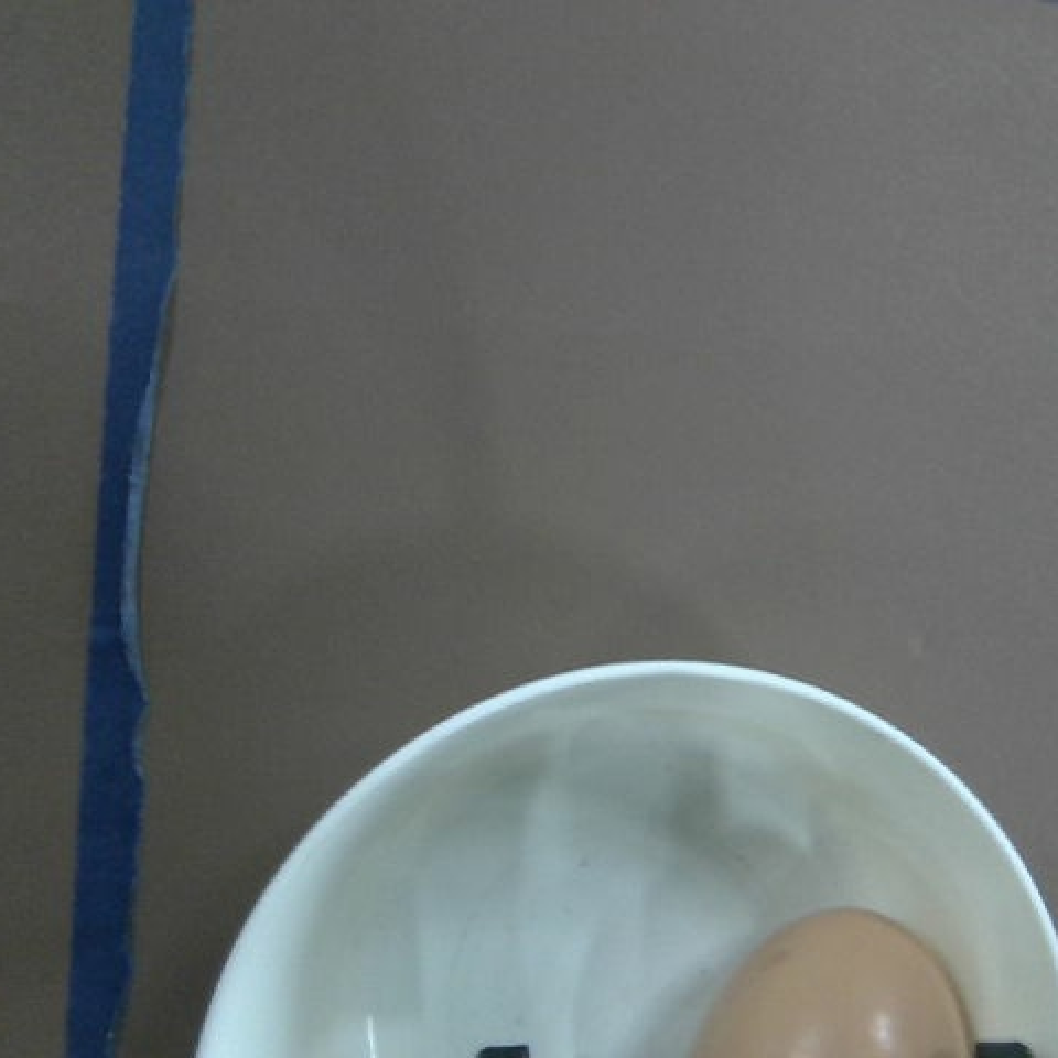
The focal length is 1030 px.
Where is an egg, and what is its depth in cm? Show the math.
Location: (843, 981)
Edge pixels: (728, 983), (951, 983)
Span in the image = 951 - 728 = 223 px
True span ≈ 3.7 cm
Distance from the camera = focal length × true span / span in the image = 1030 × 3.7 / 223 = 17.1 cm
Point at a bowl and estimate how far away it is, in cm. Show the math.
Location: (554, 876)
Edge pixels: (287, 859), (1019, 859)
Span in the image = 1019 - 287 = 732 px
True span ≈ 12.0 cm
Distance from the camera = focal length × true span / span in the image = 1030 × 12.0 / 732 = 16.9 cm
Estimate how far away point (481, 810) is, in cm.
17.0
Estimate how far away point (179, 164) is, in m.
0.176
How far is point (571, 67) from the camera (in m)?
0.189
